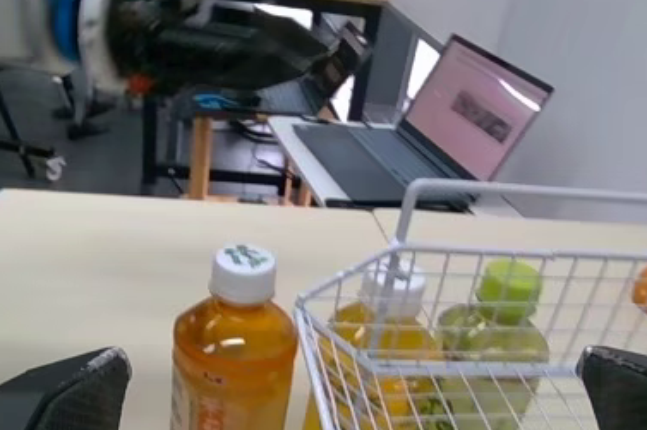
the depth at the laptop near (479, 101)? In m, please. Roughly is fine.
1.09 metres

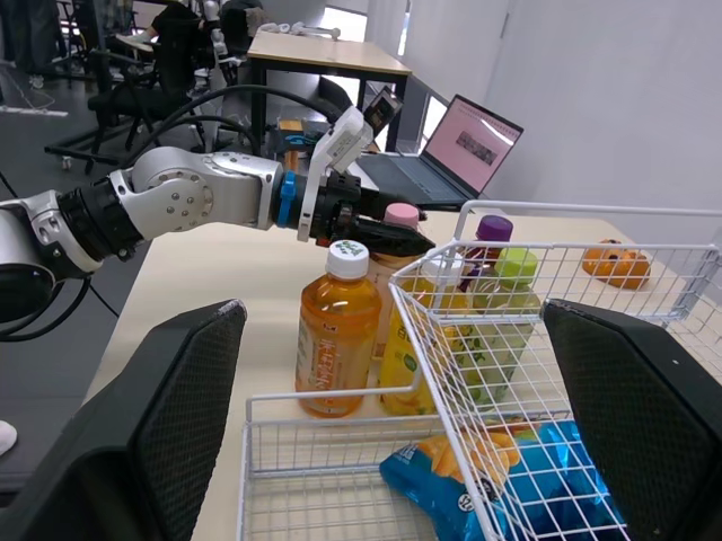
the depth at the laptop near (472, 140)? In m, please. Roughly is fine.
1.10 metres

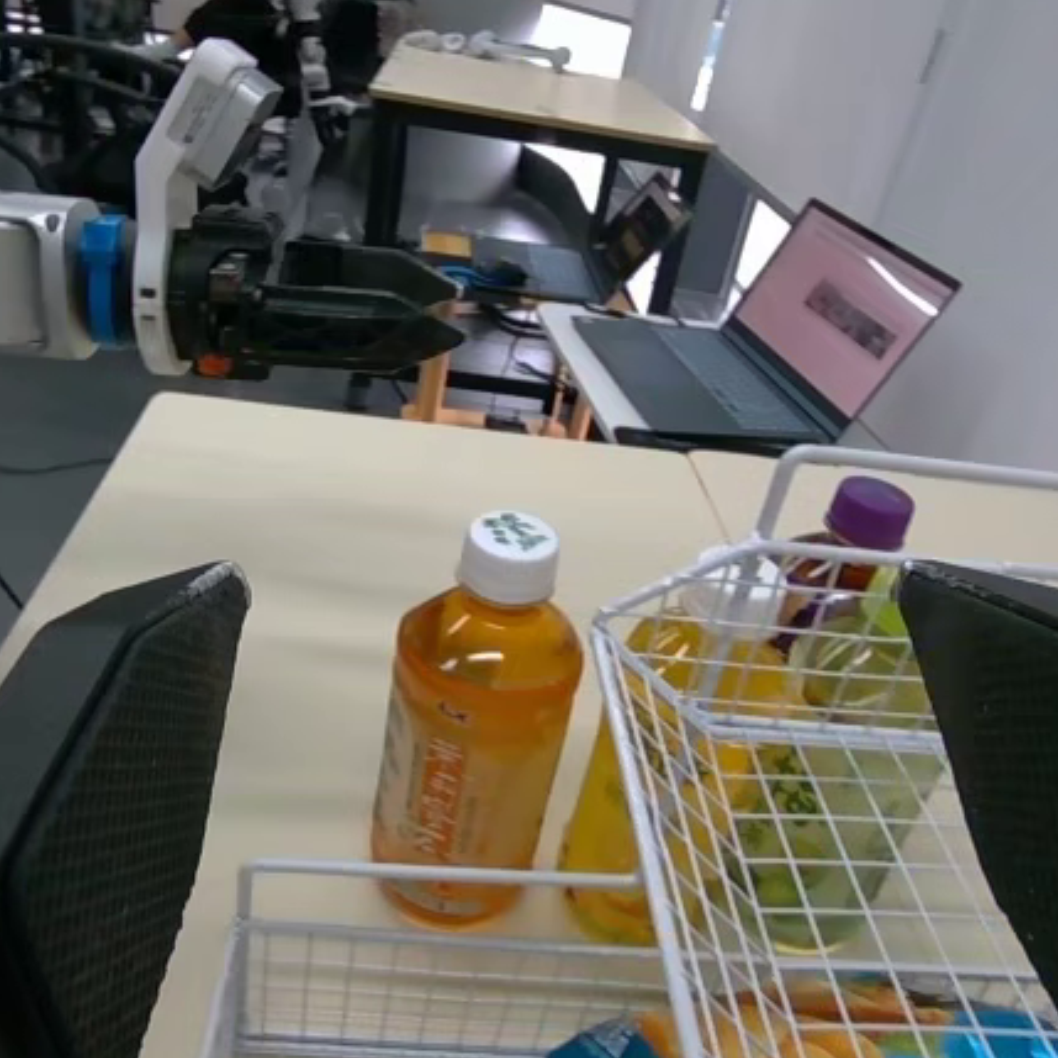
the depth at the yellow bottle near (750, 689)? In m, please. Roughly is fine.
0.32 metres

